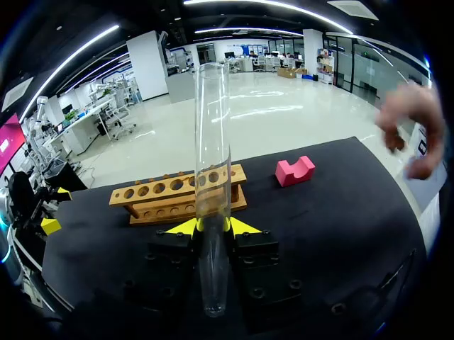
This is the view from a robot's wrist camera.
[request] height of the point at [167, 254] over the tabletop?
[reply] It's 16.9cm up.
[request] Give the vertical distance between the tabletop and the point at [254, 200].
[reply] It's 0.0cm up.
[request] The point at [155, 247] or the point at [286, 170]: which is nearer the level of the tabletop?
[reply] It's the point at [286, 170].
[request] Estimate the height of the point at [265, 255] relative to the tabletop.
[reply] It's 16.1cm up.
